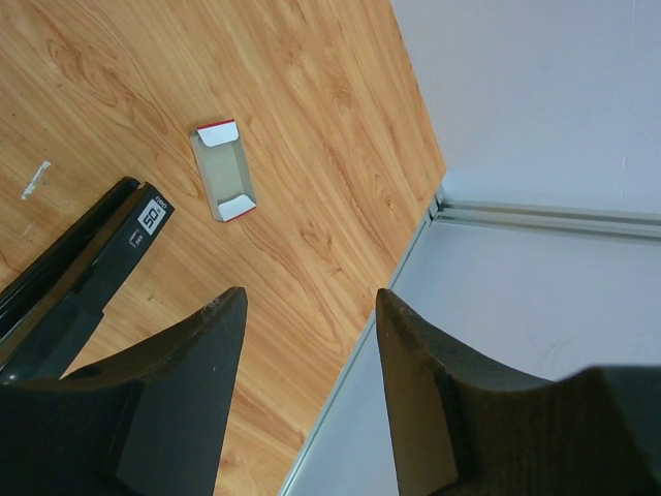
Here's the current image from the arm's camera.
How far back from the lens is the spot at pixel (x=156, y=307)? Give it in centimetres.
Looks like 30.2 centimetres.
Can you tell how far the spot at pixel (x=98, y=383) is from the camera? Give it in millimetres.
Estimated at 63 millimetres.
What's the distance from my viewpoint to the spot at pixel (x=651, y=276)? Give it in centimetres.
The camera is 49.5 centimetres from the spot at pixel (x=651, y=276).
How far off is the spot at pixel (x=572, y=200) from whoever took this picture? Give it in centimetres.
Around 56.5 centimetres.
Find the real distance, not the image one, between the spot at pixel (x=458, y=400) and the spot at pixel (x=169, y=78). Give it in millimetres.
They're about 298 millimetres apart.
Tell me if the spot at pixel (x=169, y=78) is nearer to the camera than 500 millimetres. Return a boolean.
true
